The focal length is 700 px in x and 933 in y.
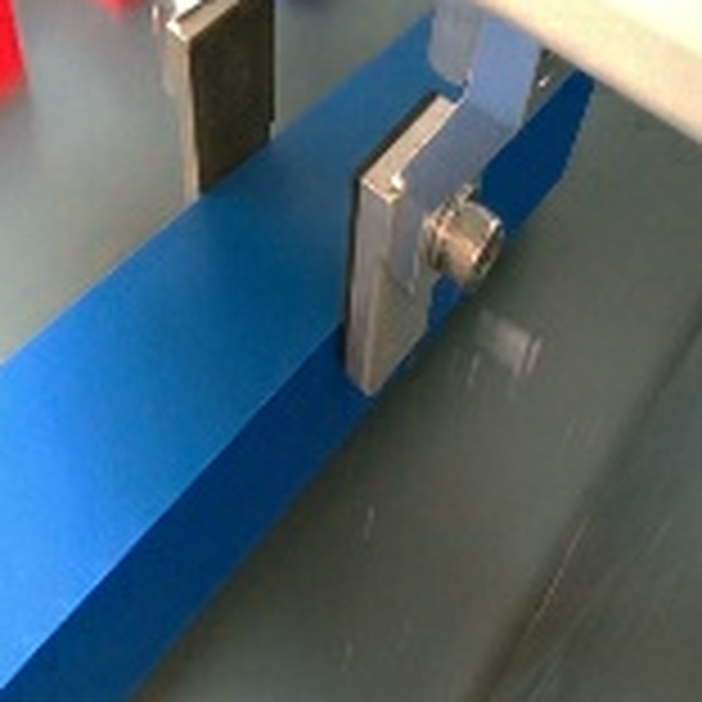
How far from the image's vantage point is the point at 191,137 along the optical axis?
0.142 metres

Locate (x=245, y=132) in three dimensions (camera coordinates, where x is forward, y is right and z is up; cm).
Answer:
(15.2, -2.3, 3.5)

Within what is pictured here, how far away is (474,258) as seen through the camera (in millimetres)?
112

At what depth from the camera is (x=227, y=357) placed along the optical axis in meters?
0.122

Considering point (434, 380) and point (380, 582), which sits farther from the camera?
point (434, 380)

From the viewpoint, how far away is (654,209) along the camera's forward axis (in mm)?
239

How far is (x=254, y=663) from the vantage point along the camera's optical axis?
0.149m

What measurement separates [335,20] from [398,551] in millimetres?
167

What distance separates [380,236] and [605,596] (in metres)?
0.080

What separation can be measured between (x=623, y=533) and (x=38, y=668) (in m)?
0.123

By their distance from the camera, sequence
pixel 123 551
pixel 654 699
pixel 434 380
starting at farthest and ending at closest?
pixel 434 380 > pixel 654 699 > pixel 123 551

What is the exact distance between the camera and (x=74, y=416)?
0.112 meters

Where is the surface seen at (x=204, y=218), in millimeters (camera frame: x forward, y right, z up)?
(140, -29, 20)

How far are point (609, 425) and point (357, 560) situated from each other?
0.248 feet

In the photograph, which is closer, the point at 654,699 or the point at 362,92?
the point at 654,699

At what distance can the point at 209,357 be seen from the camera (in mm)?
122

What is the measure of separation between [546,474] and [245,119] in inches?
3.92

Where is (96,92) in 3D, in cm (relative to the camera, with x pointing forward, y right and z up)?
(23.6, -8.7, 6.7)

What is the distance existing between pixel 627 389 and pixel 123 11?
0.657ft

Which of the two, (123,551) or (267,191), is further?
(267,191)

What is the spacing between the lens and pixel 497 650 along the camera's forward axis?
0.159 metres

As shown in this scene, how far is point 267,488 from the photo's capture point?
131mm

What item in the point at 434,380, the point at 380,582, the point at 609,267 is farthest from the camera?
the point at 609,267
